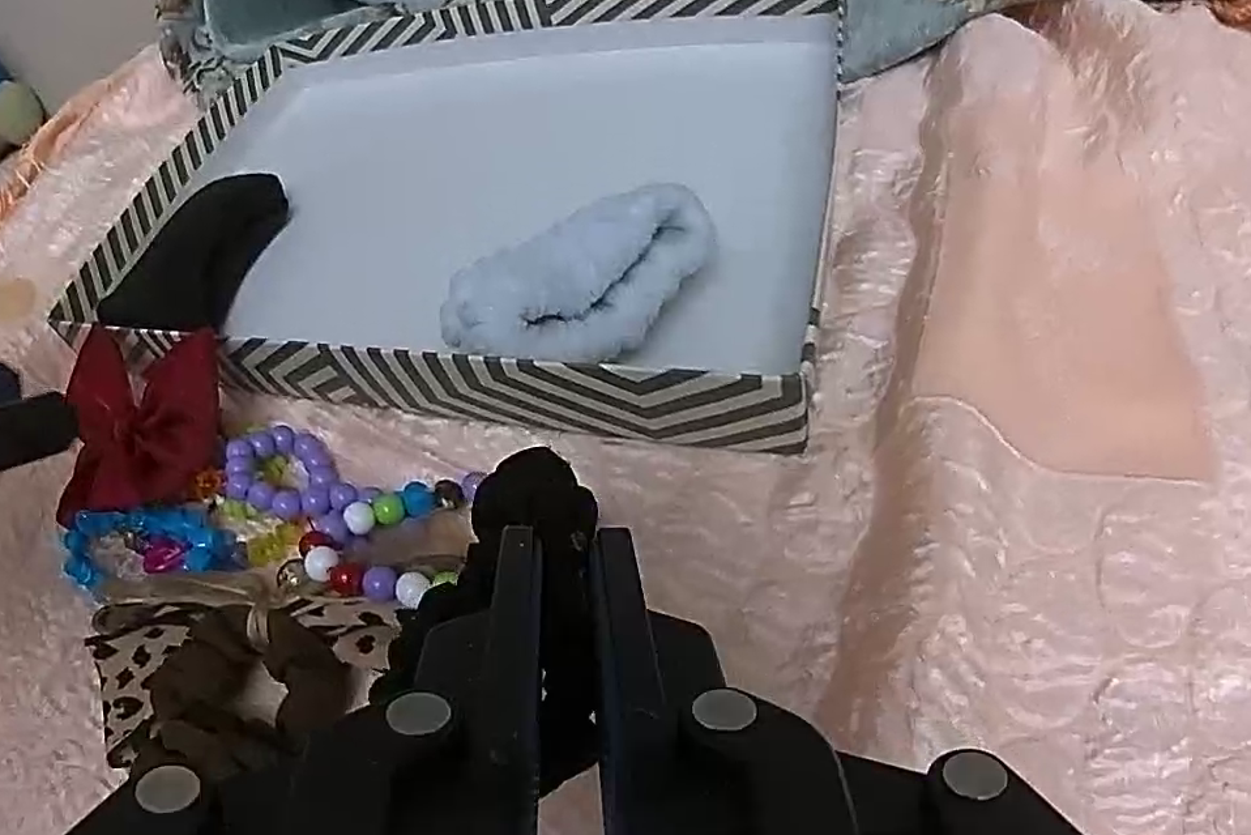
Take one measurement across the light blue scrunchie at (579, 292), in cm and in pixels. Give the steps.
Actual size ≈ 8.5 cm
Edge pixels: (464, 351), (712, 226)
Size in the image = √((712 - 464)² + (351 - 226)²) = 278 px
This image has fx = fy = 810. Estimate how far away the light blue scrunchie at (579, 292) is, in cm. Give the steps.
Depth = focal length × actual size / size in the image = 810 × 8.5 / 278 = 24.8 cm
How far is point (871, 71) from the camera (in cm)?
32.9
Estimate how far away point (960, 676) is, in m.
0.152
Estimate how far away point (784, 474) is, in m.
0.215
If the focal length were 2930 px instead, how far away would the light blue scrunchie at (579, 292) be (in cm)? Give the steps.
Depth = focal length × actual size / size in the image = 2930 × 8.5 / 278 = 89.6 cm
